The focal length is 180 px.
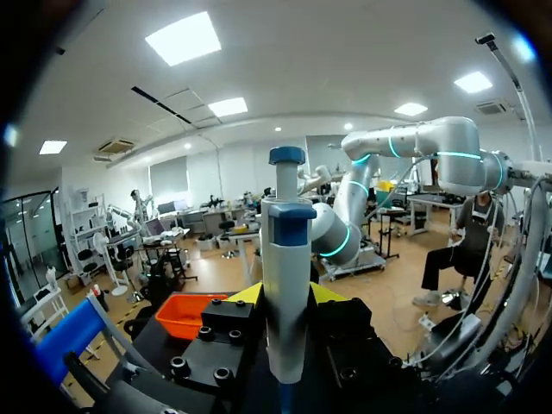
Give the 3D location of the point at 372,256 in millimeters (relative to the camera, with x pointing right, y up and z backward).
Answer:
(1080, -503, -2043)

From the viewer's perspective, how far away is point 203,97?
6.800 ft

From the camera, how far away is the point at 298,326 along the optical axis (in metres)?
0.083

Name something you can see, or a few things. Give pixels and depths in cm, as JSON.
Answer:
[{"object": "pipette", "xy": [285, 285], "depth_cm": 8.1}]

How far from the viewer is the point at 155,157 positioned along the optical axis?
13.066 feet

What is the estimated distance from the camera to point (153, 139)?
9.763 ft

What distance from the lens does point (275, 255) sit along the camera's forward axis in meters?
0.082

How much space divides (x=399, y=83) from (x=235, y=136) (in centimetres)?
381.8

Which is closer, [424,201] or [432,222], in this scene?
[424,201]

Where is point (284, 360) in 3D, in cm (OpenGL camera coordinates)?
(0.0, -8.3, -8.1)

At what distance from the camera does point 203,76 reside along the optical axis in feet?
5.103

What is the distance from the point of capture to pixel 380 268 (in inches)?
81.90

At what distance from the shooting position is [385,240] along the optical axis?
2.942 m

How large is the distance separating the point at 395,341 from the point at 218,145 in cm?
537.9

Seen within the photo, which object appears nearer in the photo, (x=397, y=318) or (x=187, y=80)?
(x=397, y=318)

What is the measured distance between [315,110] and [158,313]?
3.944 meters

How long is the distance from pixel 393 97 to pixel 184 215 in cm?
595.6

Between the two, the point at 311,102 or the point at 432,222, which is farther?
the point at 432,222
